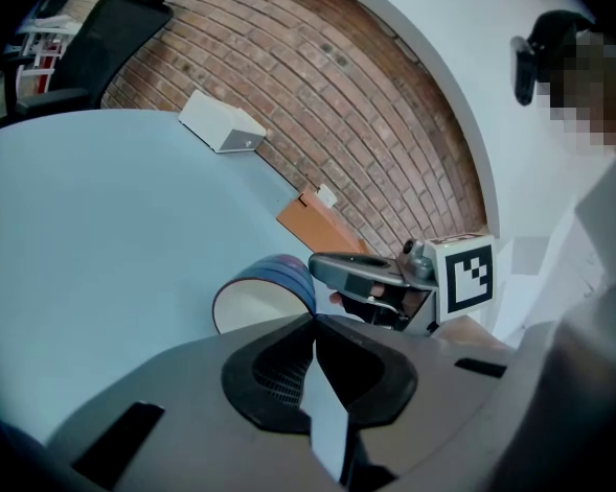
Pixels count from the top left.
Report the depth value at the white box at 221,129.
roughly 10 inches
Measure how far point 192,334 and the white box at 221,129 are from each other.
roughly 14 inches
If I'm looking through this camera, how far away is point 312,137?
roughly 18 inches
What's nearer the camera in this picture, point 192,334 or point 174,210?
point 192,334
